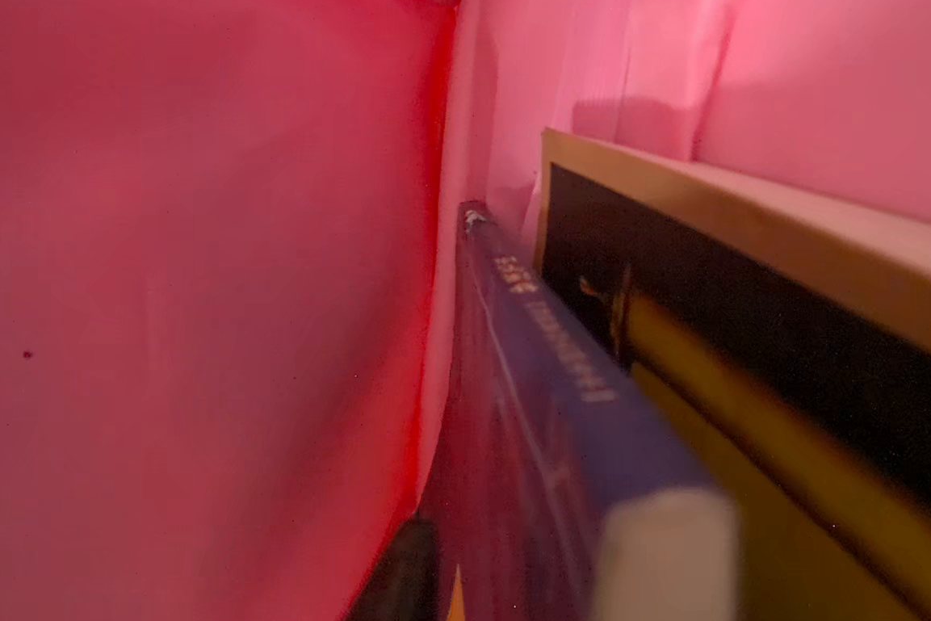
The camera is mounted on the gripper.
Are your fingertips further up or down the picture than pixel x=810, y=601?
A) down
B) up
B
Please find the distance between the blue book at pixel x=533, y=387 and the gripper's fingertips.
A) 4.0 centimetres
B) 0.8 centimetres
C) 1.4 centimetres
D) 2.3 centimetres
A
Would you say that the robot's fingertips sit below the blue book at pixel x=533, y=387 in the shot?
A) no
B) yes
B
